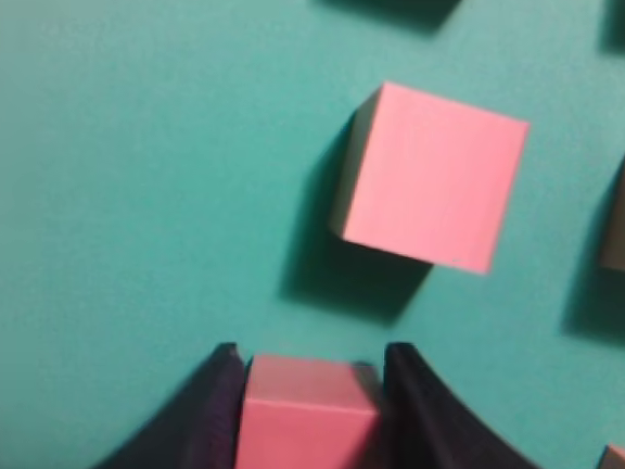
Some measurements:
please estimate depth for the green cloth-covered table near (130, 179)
Approx. 11.5 centimeters.
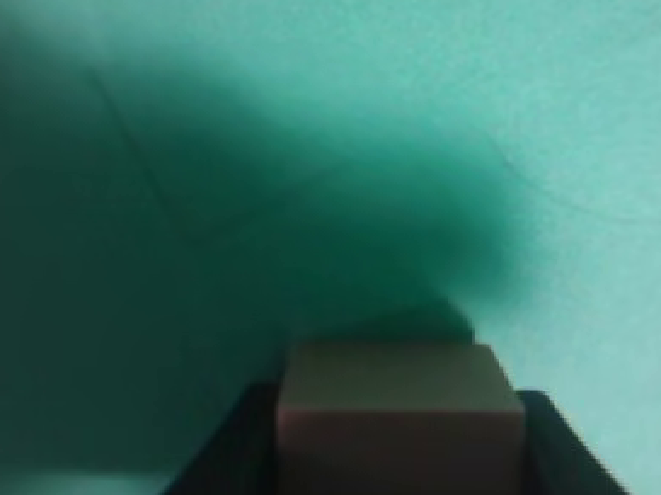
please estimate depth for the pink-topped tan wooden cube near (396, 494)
Approx. 9.8 centimeters.
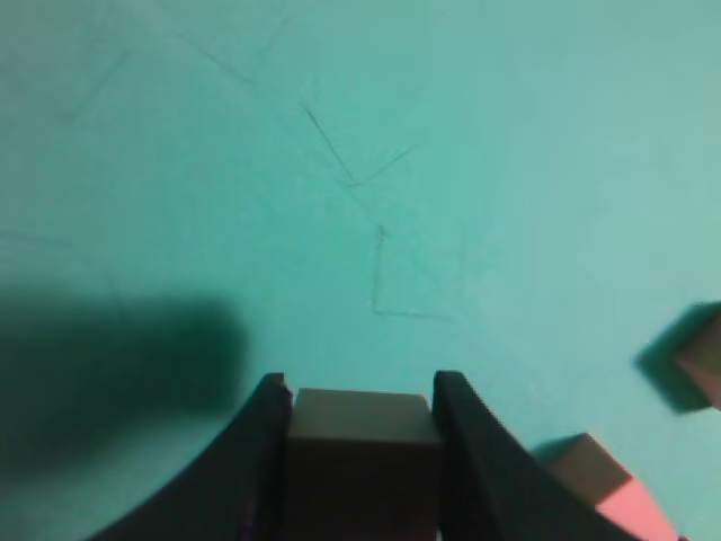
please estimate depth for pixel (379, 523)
Approx. 9.8 centimeters.
